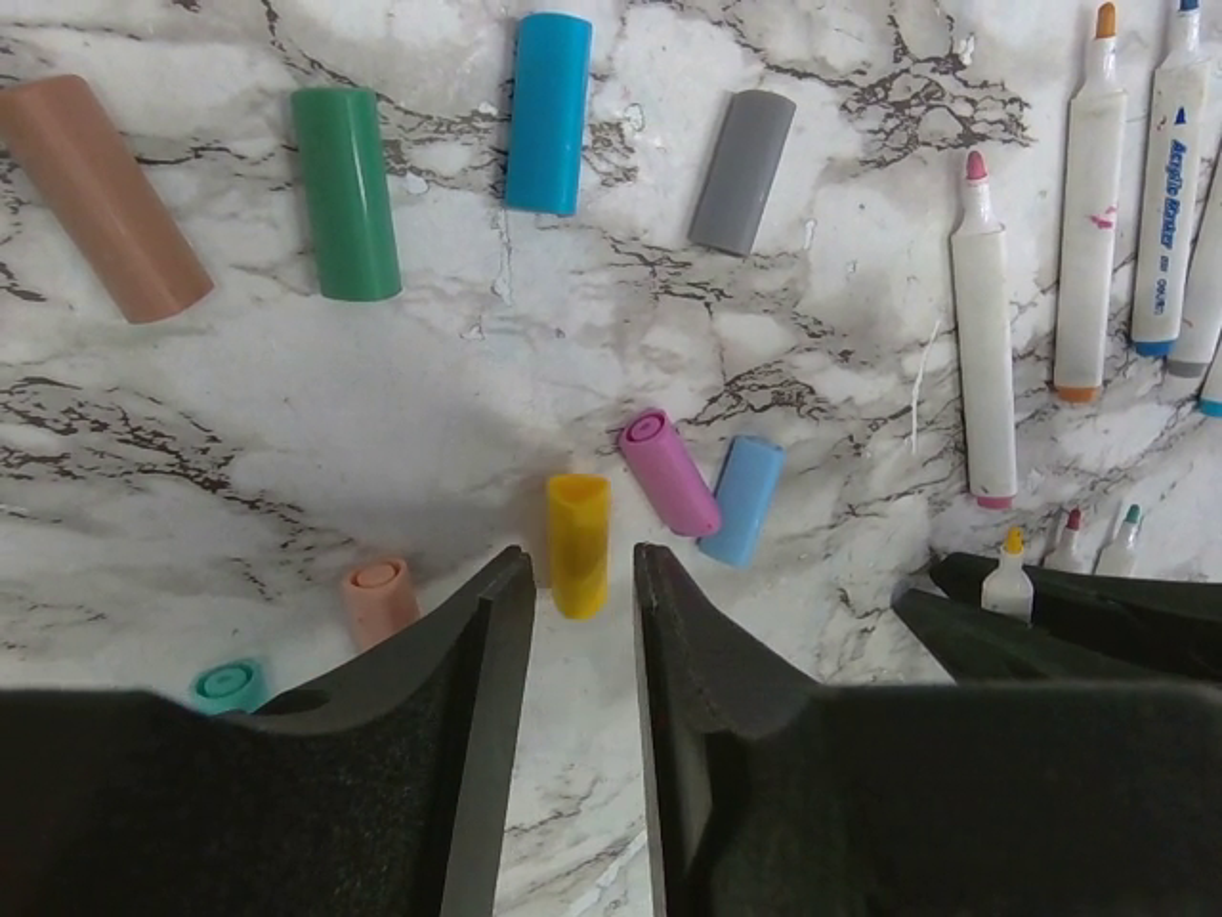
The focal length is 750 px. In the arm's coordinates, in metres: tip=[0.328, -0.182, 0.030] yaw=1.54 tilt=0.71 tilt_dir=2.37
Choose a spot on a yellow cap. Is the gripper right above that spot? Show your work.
Yellow cap: pixel (577, 516)
Going straight down, the gripper lands at: (567, 549)
Gap right in the image: about 0.002 m
Gap up in the image: about 0.008 m
Image right, in the arm's axes = (cos(yaw), sin(yaw)) = (cos(1.54), sin(1.54)) = (0.031, 1.000)
Image up, in the arm's axes = (-sin(yaw), cos(yaw)) = (-1.000, 0.031)
Move = gap right * image right + gap up * image up = 0.002 * (0.031, 1.000) + 0.008 * (-1.000, 0.031) = (-0.008, 0.002) m
Goal = tip + move = (0.328, -0.182) + (-0.008, 0.002) = (0.320, -0.180) m
Length of the move = sqrt((-0.008)^2 + 0.002^2) = 0.008 m
Lined up (within 0.02 m)? 0.008 < 0.02, so yes
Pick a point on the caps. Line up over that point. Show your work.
Caps: pixel (743, 172)
Going straight down, the gripper lands at: (567, 549)
Gap right in the image: about 0.040 m
Gap up in the image: about 0.072 m
Image right, in the arm's axes = (cos(yaw), sin(yaw)) = (cos(1.54), sin(1.54)) = (0.031, 1.000)
Image up, in the arm's axes = (-sin(yaw), cos(yaw)) = (-1.000, 0.031)
Move = gap right * image right + gap up * image up = 0.040 * (0.031, 1.000) + 0.072 * (-1.000, 0.031) = (-0.071, 0.042) m
Goal = tip + move = (0.328, -0.182) + (-0.071, 0.042) = (0.257, -0.140) m
Length of the move = sqrt((-0.071)^2 + 0.042^2) = 0.082 m
Already lined up (within 0.02 m)? 0.082 >= 0.02, so no
